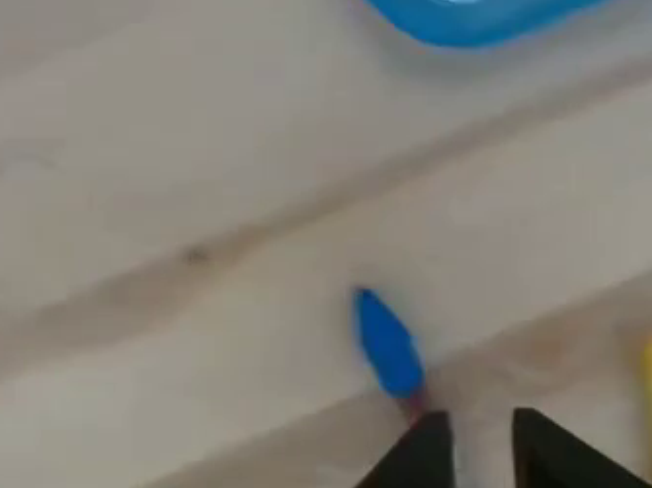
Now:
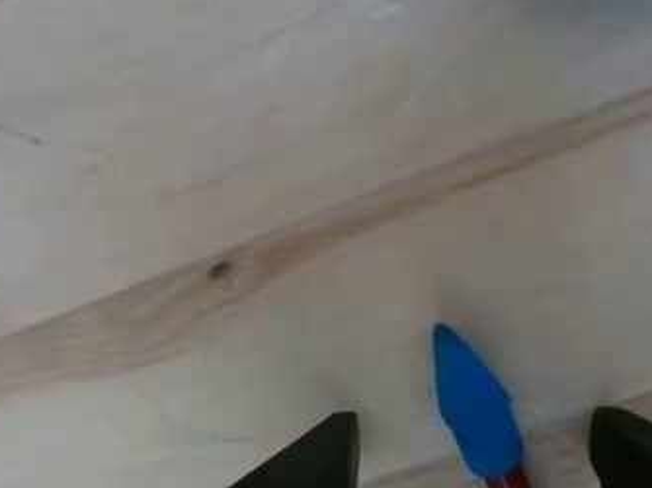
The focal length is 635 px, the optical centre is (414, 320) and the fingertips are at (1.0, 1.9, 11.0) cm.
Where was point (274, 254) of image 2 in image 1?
[240, 244]
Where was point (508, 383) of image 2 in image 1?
[410, 328]
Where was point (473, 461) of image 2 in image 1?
[389, 389]
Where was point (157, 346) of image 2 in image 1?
[150, 316]
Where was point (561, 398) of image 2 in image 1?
[448, 335]
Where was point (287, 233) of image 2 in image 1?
[249, 229]
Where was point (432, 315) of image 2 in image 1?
[352, 281]
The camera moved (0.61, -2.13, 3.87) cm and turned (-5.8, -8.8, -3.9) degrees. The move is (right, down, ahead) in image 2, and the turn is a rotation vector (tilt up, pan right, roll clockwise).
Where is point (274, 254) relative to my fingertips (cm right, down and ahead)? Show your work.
Match in image 1: (240, 244)
Lens distortion: small
Without the rotation = (240, 244) rotated by (5.8, 8.8, 3.9) degrees = (347, 173)
Shift in y = 173 - 254 = -81 px
Pixels from centre = 173 - 320 = -147 px
Depth = (focal length * move down - pixels from centre * move ahead) / shift = (635 * (-2.13) - (-147) * 3.87) / (-81) = (-1352.55 - (-568.89)) / (-81) = -783.66 / (-81) = 9.7 cm
Right of the camera = (x - centre x) * depth / focal length = (274 - 414) * 9.7 / 635 = -2.1 cm
Down from the camera = (y - centre y) * depth / focal length = (254 - 320) * 9.7 / 635 = -1.0 cm
Offset = (right, down, depth) - fingertips = (-2.1, -1.0, 9.7) - (1.0, 1.9, 11.0) = (-3.1, -2.9, -1.3) cm
Between the fingers? no
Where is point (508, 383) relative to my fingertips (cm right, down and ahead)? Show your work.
Match in image 1: (410, 328)
Lens distortion: small
Without the rotation = (410, 328) rotated by (5.8, 8.8, 3.9) degrees = (510, 266)
Shift in y = 266 - 383 = -117 px
Pixels from centre = 266 - 320 = -54 px
Depth = (focal length * move down - pixels from centre * move ahead) / shift = (635 * (-2.13) - (-54) * 3.87) / (-117) = (-1352.55 - (-208.98)) / (-117) = -1143.57 / (-117) = 9.8 cm
Right of the camera = (x - centre x) * depth / focal length = (508 - 414) * 9.8 / 635 = 1.5 cm
Down from the camera = (y - centre y) * depth / focal length = (383 - 320) * 9.8 / 635 = 1.0 cm
Offset = (right, down, depth) - fingertips = (1.5, 1.0, 9.8) - (1.0, 1.9, 11.0) = (0.5, -0.9, -1.2) cm
Between the fingers? maybe
